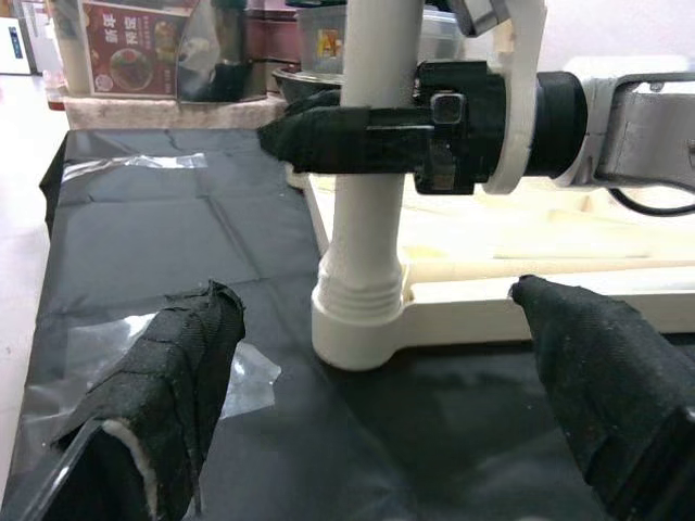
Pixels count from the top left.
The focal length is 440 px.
[INFO] nearer of the surface at (345, 59) and the surface at (592, 424): surface at (592, 424)
[INFO] camera-nearest of the surface at (431, 305) and the surface at (77, 145): surface at (431, 305)
[INFO] measured depth of the surface at (255, 106) (centimeters): 115
[INFO] dist the surface at (255, 106) to the surface at (361, 227) (centimeters): 104
[INFO] distance camera to the surface at (470, 360) (centimeters): 26
[INFO] estimated depth of the surface at (361, 227) (centimeters): 21
